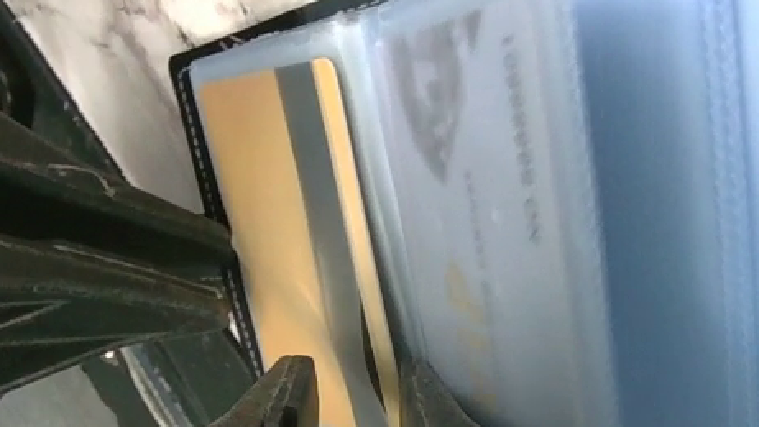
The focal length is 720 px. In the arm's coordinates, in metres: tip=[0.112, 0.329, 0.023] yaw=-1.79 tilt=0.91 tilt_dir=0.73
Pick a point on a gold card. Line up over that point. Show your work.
Gold card: pixel (273, 110)
Spot straight below the gripper: (374, 362)
Gap right in the picture ≈ -0.028 m
Gap up in the picture ≈ 0.050 m
Picture right, in the arm's axes = (cos(yaw), sin(yaw)) = (cos(-1.79), sin(-1.79)) = (-0.217, -0.976)
Picture up, in the arm's axes = (-sin(yaw), cos(yaw)) = (0.976, -0.217)
Move = gap right · picture right + gap up · picture up = -0.028 · (-0.217, -0.976) + 0.050 · (0.976, -0.217) = (0.055, 0.016) m
Goal = tip + move = (0.112, 0.329) + (0.055, 0.016) = (0.167, 0.345) m
Distance to move = √(0.055² + 0.016²) = 0.057 m
Lined up before the move (within 0.02 m)? 0.057 ≥ 0.02, so no
